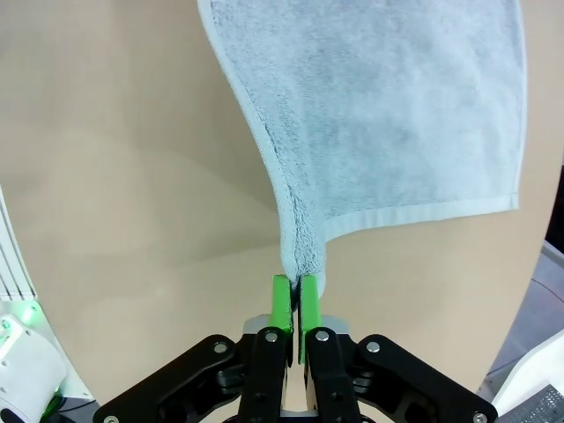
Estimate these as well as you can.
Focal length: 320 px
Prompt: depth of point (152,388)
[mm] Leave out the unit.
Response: 79

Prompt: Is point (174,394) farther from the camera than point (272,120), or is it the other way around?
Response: point (272,120)

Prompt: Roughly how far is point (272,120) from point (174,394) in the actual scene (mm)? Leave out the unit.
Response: 127

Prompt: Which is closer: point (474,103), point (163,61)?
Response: point (163,61)

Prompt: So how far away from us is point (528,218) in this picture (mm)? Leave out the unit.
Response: 304

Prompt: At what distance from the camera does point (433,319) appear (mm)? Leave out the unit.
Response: 332

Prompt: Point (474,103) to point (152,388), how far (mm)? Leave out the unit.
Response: 299

